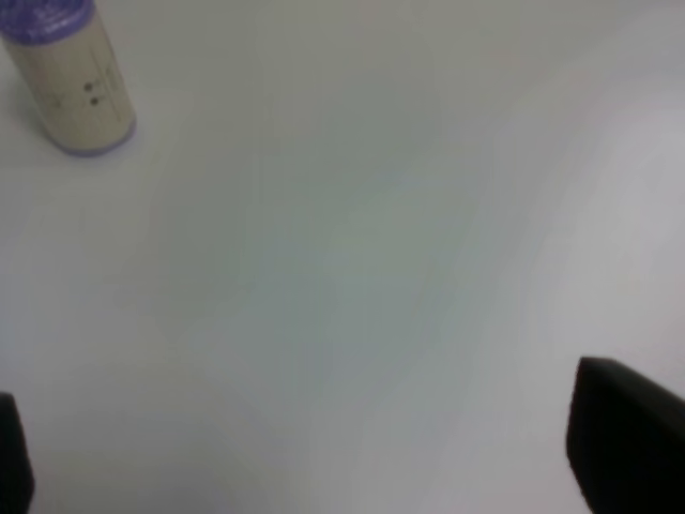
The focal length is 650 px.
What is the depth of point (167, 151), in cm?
54.3
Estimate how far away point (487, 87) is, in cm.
59.9
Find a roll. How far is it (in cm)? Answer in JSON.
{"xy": [70, 75], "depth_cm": 46.7}
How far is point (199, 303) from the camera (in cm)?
45.6
